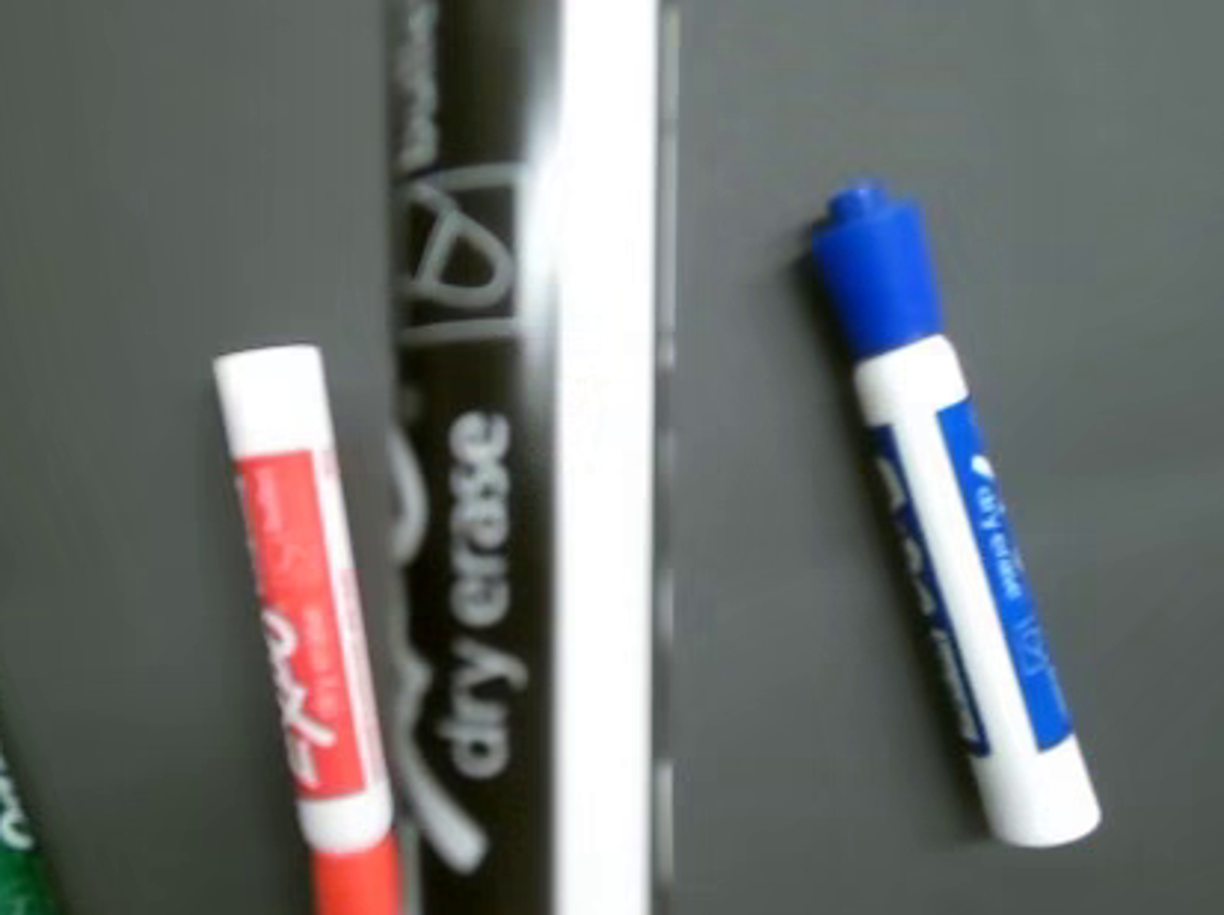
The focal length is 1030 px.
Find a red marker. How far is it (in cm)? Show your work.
Location: (312, 655)
Edges: (275, 676), (368, 660)
Size in pixels = √((368 - 275)² + (676 - 660)²) = 94 px
True size ≈ 1.7 cm
Distance from the camera = focal length × true size / size in pixels = 1030 × 1.7 / 94 = 18.6 cm
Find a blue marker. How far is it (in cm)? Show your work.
Location: (949, 507)
Edges: (851, 191), (1051, 845)
Size in pixels = √((1051 - 851)² + (845 - 191)²) = 684 px
True size ≈ 12.1 cm
Distance from the camera = focal length × true size / size in pixels = 1030 × 12.1 / 684 = 18.2 cm
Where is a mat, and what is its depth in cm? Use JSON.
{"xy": [28, 167], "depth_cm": 19.4}
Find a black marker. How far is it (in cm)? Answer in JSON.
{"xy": [523, 555], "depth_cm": 6.1}
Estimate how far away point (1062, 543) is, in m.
0.196
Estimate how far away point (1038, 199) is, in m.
0.188
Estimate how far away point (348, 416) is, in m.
0.199
